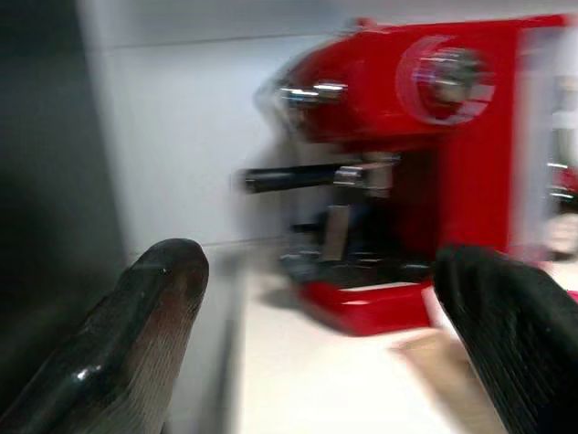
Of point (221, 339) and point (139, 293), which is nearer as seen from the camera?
point (139, 293)

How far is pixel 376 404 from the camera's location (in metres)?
0.259

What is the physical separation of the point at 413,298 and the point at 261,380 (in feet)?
0.533

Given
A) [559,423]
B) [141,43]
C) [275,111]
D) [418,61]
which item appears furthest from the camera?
[141,43]

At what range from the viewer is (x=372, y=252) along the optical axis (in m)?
0.450

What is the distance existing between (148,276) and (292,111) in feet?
1.092

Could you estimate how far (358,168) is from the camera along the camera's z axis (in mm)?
370

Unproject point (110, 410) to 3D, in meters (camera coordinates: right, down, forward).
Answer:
(-0.028, 0.030, 0.058)

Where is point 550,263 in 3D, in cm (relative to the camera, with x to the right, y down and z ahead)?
(34.9, 6.2, 49.0)

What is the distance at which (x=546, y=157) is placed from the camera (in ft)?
1.216

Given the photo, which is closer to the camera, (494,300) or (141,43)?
(494,300)

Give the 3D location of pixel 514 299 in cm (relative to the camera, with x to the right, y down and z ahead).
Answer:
(4.3, 1.6, 7.0)

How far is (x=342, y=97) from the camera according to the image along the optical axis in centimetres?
32.7

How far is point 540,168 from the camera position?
368 millimetres

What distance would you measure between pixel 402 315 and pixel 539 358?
308mm

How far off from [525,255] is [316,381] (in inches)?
9.83

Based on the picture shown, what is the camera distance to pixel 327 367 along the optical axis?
0.307 m

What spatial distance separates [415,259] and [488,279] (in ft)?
1.052

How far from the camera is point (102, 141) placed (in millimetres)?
489

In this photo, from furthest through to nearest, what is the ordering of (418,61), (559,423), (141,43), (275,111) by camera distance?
(141,43) → (275,111) → (418,61) → (559,423)

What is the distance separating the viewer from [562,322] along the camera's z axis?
60 mm

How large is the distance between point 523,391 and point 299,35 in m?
0.537

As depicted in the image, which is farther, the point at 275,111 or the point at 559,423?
the point at 275,111
